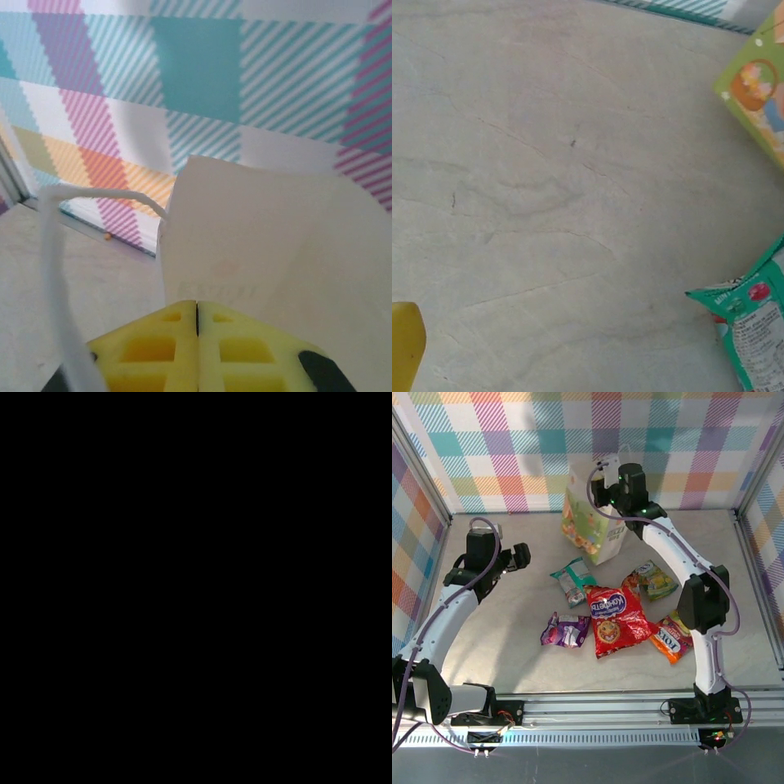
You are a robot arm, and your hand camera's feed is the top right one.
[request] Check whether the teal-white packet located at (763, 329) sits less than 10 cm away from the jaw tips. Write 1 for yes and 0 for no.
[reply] 0
